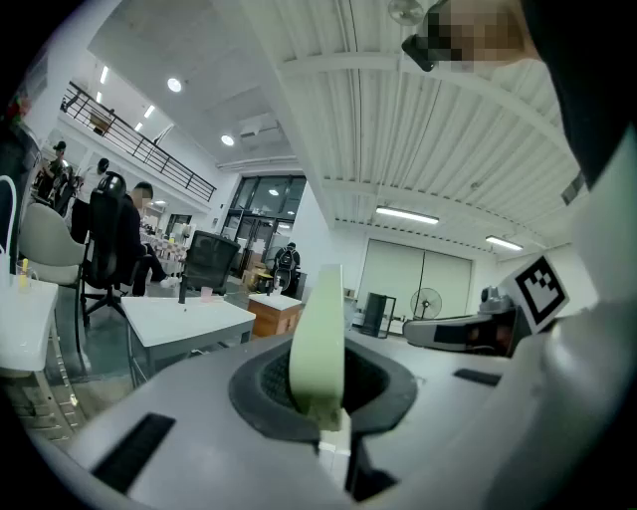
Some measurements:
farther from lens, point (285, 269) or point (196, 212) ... Point (196, 212).
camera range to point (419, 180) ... 196 cm.
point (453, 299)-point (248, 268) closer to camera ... Point (453, 299).
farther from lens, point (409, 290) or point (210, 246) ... Point (409, 290).
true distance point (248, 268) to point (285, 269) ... 281 cm.
